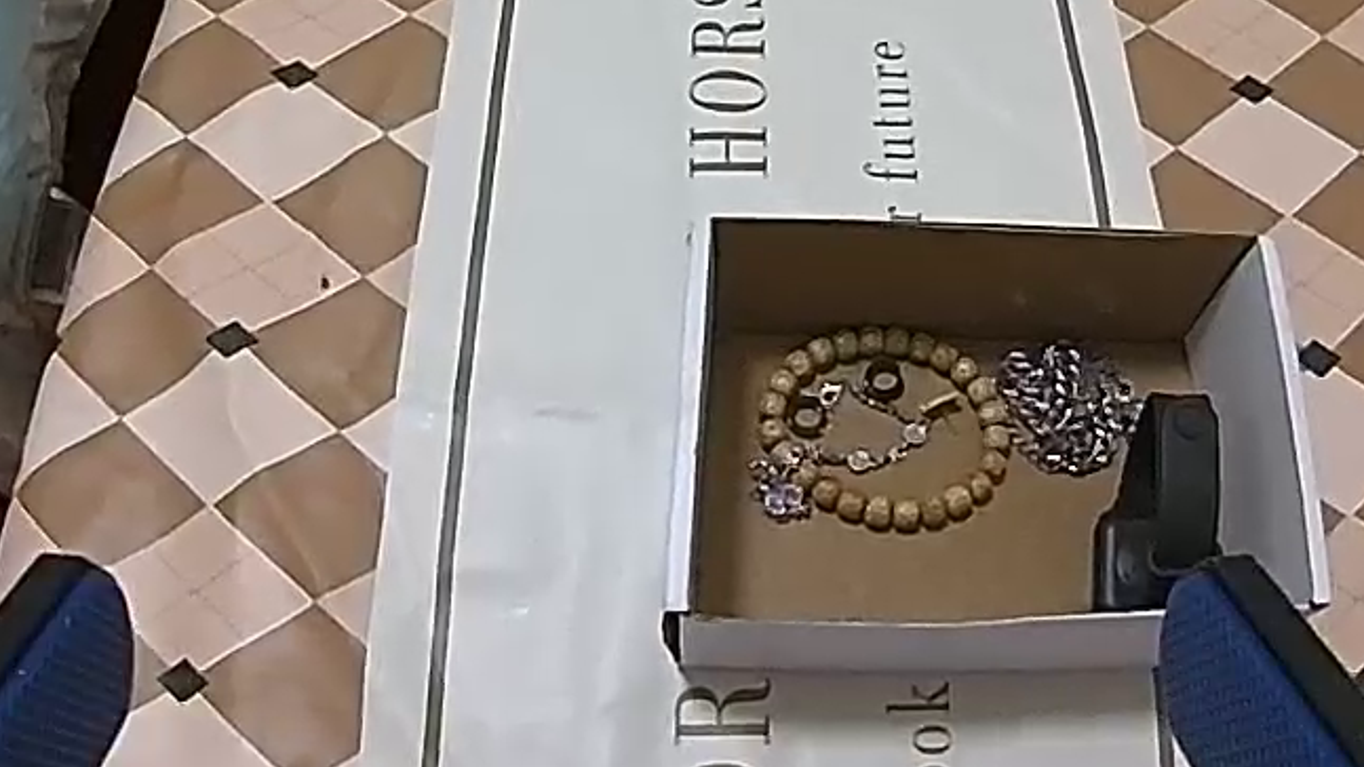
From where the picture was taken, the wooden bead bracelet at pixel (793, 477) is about 398 mm away.
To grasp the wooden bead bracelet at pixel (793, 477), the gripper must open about 82 mm.
